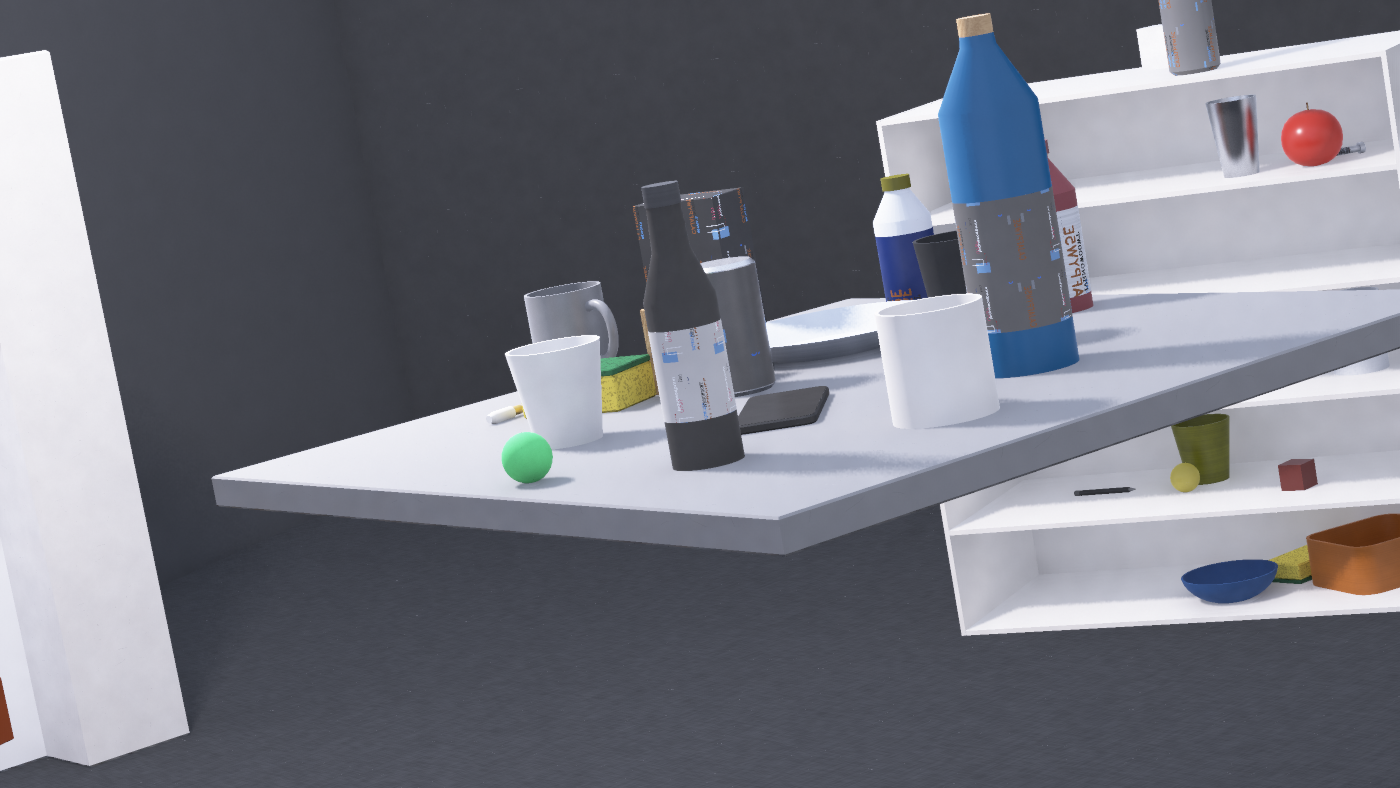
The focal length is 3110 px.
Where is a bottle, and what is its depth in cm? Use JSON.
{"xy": [1005, 207], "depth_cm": 266.6}
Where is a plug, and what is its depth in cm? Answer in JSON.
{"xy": [504, 414], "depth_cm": 295.7}
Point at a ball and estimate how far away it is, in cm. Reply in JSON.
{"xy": [527, 457], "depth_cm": 256.8}
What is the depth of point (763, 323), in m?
2.865
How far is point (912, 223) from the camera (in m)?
3.170
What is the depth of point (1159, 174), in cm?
451.1
